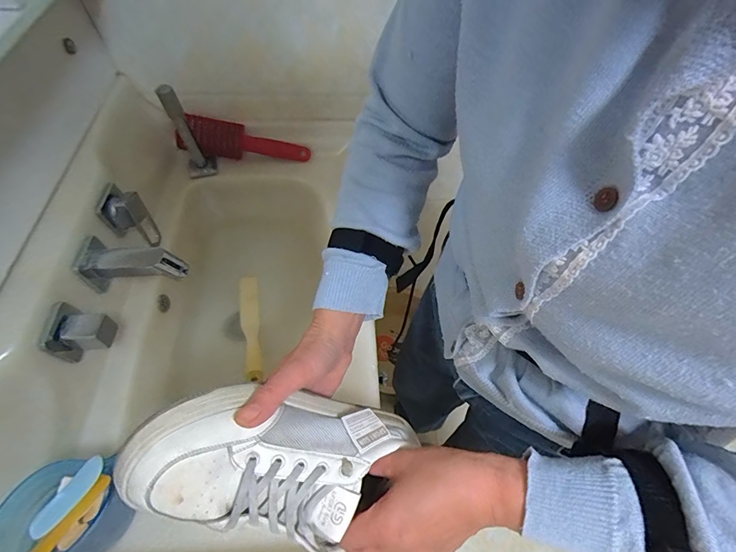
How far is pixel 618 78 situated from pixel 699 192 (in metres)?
0.059

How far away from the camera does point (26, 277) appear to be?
0.440m

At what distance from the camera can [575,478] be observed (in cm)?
23.9

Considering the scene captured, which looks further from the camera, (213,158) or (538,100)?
(213,158)

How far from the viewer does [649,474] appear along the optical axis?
237mm

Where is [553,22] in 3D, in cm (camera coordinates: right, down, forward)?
(8.9, -12.2, 18.1)

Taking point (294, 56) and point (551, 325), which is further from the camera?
point (294, 56)

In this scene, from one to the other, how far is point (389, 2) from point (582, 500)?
0.721 m

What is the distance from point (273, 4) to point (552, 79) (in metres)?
0.604

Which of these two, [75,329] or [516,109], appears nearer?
[516,109]

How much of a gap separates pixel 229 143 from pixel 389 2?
39.5 cm

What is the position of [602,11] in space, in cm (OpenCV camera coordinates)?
(10.2, -11.5, 16.4)

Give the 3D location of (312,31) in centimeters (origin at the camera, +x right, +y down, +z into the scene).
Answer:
(-9.9, -43.3, 66.5)

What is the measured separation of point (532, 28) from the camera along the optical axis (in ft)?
0.619

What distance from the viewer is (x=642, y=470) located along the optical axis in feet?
0.791

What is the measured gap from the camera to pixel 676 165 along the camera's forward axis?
16.0cm

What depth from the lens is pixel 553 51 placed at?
18.5cm

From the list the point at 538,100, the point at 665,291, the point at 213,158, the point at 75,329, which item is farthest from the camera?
the point at 213,158

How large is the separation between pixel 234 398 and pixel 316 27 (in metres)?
0.652

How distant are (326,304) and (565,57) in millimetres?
250

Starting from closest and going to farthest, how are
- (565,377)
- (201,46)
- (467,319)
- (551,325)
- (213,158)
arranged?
(551,325) < (565,377) < (467,319) < (201,46) < (213,158)

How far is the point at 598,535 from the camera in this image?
0.224 meters

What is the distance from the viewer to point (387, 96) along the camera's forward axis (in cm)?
33.8
